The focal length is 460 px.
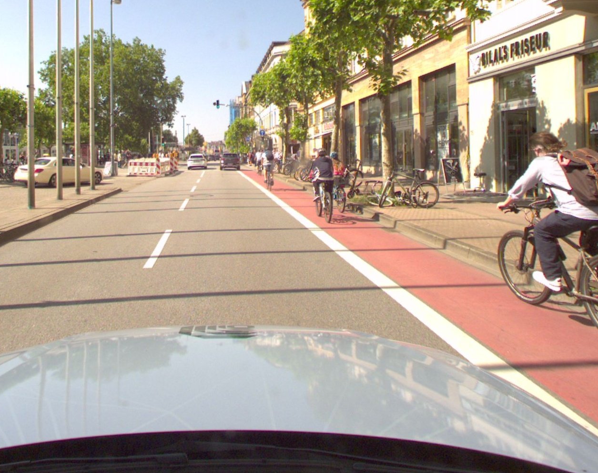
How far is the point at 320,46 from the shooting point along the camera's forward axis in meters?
12.2

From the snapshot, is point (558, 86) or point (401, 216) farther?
point (558, 86)

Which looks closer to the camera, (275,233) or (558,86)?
(275,233)

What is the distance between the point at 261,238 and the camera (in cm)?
823

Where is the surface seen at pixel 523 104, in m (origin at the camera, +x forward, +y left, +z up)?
(15.04, -6.62, 4.03)

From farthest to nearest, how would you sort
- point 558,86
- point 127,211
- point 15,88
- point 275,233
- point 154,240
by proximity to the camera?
point 15,88 > point 558,86 > point 127,211 > point 275,233 > point 154,240

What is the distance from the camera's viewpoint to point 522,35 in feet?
47.5

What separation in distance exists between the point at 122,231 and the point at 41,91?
55.7 metres

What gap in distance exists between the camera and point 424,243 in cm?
837

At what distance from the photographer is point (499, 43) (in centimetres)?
1554

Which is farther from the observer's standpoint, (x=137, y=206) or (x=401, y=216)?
(x=137, y=206)

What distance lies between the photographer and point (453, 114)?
19.2 meters

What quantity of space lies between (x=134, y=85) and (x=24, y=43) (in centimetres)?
4670

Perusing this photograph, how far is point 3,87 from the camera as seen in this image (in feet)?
84.2

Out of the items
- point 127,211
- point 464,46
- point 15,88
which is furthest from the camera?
point 15,88

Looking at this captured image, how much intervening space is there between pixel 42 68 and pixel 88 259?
62.7m

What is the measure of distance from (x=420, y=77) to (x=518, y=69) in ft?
21.4

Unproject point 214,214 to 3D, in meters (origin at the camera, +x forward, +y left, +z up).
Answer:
(11.12, 2.11, 0.51)

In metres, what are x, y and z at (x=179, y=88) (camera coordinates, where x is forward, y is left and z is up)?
(58.48, 16.07, 19.42)

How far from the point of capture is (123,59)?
165ft

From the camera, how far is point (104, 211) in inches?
460

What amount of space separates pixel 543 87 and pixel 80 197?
46.5 feet

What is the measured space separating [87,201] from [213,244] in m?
7.70
